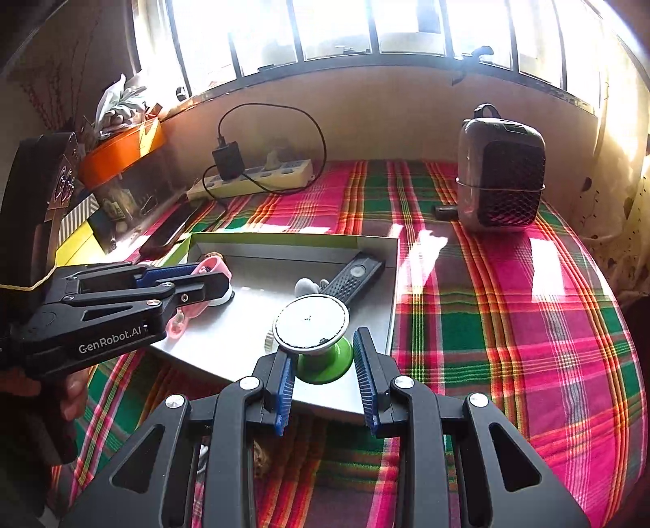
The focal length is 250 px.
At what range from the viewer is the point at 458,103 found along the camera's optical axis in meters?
0.33

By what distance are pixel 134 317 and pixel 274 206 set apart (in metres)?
0.30

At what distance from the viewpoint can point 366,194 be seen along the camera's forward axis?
0.35m

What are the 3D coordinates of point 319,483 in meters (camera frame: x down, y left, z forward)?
(0.129, 0.003, 0.111)

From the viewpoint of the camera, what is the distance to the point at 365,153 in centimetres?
45.7

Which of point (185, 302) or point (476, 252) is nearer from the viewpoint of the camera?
point (185, 302)

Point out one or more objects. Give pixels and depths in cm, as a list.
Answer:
- plaid cloth [508, 309]: 17.6 cm
- small heater [502, 179]: 19.7 cm

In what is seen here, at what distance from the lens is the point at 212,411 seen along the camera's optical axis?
0.07 metres

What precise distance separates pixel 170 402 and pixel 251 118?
536 mm

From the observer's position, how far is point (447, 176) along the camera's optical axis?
376 millimetres

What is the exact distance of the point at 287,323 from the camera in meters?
0.11

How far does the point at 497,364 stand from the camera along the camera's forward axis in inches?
5.66

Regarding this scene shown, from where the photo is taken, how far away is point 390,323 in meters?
0.19

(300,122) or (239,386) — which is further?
(300,122)

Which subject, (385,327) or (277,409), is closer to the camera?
(277,409)

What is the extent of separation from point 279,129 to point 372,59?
0.779ft

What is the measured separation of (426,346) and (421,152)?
404 mm

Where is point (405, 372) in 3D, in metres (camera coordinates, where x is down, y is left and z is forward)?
(0.071, -0.057, 0.159)
